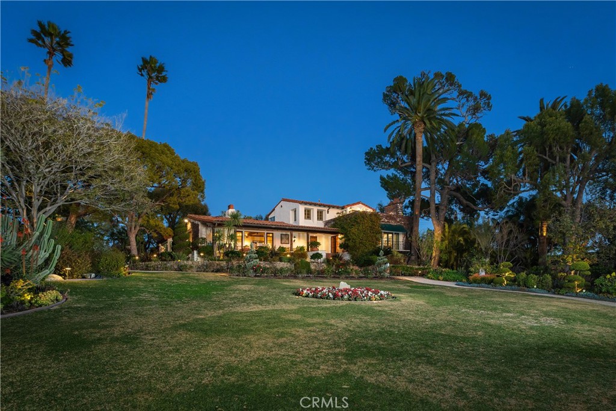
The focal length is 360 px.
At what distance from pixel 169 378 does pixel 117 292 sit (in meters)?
8.87

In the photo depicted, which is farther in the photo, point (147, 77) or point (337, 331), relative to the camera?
point (147, 77)

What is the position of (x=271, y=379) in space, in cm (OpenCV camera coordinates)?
(-49, 232, 484)

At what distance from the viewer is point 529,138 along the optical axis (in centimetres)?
2733

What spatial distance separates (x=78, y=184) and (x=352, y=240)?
2361 cm

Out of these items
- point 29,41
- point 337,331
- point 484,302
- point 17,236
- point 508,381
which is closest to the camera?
point 508,381

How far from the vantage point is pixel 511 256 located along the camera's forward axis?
30109 mm

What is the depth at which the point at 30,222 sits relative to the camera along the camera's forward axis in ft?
49.8

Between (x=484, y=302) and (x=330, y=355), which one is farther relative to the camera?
(x=484, y=302)

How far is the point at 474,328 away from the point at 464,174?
3060cm

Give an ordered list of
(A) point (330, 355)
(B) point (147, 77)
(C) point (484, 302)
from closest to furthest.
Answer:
(A) point (330, 355)
(C) point (484, 302)
(B) point (147, 77)

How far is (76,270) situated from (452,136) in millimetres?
32153

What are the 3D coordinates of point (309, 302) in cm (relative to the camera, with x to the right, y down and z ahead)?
(5, 320, 1197)

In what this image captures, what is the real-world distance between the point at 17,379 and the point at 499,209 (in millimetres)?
35423

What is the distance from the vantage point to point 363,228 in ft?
113

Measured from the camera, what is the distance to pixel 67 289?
12.2 meters

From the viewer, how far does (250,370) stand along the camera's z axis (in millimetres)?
5156

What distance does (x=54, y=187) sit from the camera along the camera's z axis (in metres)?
16.5

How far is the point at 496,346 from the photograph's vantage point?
6.93 metres

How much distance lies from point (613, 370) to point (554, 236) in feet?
57.5

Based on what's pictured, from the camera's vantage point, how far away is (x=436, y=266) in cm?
3209

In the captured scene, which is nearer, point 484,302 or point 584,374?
point 584,374

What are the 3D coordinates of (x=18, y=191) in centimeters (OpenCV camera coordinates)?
(-1220, -61, 1530)
